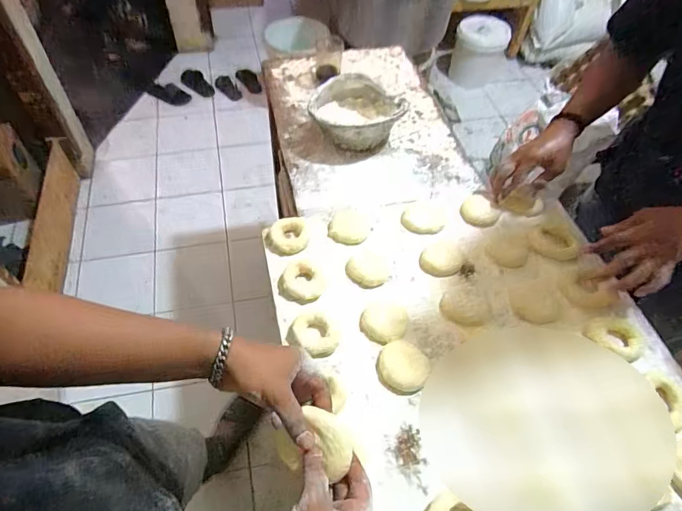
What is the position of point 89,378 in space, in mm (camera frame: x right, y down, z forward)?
(-240, 118, 378)

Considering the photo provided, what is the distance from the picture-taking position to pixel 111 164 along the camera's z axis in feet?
6.75

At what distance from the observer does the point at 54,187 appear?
184.0 centimetres

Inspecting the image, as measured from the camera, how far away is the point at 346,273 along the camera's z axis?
736 millimetres

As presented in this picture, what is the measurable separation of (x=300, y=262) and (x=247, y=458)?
89.1cm

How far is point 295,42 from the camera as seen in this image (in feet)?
7.54

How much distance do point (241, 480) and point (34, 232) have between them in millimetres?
1515

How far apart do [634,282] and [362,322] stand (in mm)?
412

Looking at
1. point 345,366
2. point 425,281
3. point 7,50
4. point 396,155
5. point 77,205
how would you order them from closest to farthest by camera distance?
1. point 345,366
2. point 425,281
3. point 396,155
4. point 7,50
5. point 77,205

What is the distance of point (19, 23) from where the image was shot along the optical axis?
1920 millimetres

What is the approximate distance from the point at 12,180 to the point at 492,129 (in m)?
2.54

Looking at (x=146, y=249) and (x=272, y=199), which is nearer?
(x=146, y=249)

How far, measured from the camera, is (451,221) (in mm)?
836

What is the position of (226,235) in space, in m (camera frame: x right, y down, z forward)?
(-0.519, -0.087, 1.874)

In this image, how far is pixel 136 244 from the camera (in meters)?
1.83

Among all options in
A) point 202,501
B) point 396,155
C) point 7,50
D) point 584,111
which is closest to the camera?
point 584,111

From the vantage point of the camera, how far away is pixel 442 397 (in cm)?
62.9

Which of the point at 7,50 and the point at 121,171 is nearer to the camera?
the point at 7,50

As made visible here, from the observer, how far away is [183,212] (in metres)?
1.97

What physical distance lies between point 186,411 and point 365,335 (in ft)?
3.15

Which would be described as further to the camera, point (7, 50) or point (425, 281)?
point (7, 50)

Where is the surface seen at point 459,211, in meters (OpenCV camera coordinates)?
(0.225, -0.083, 0.850)

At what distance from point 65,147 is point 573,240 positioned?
2011 millimetres
